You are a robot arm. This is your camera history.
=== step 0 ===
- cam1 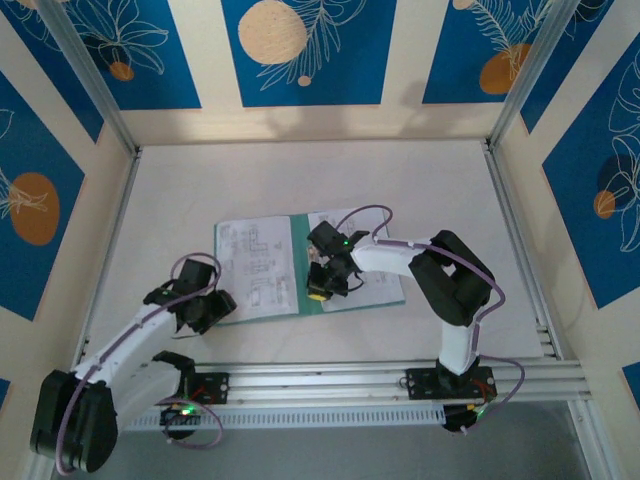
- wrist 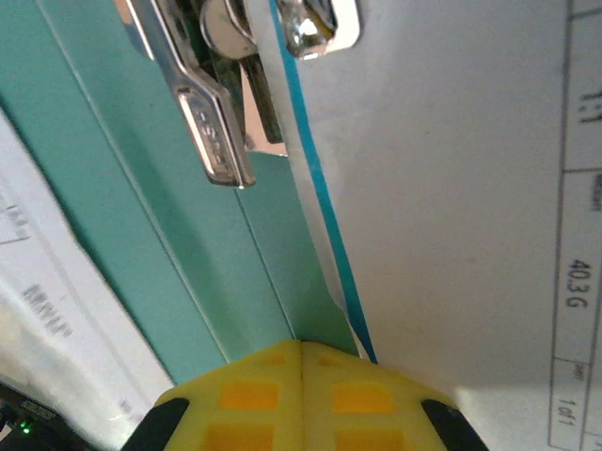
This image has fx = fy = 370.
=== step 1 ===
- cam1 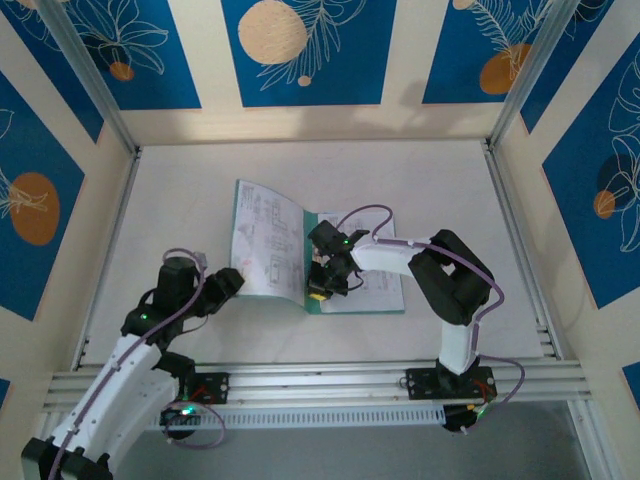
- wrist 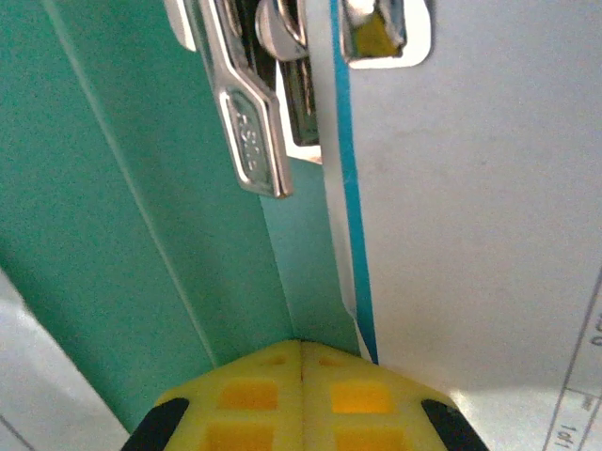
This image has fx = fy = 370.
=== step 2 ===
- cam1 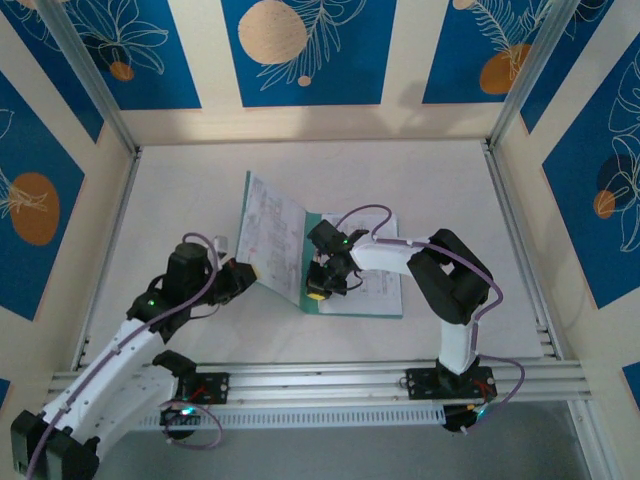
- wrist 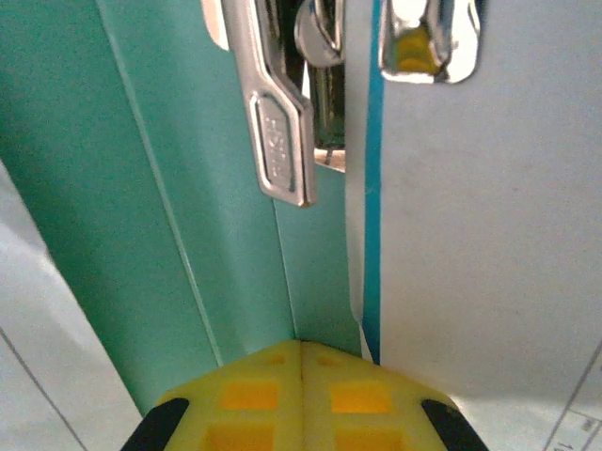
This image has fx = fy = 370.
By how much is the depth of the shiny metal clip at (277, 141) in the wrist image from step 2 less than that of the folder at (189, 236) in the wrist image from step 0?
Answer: 0.028m
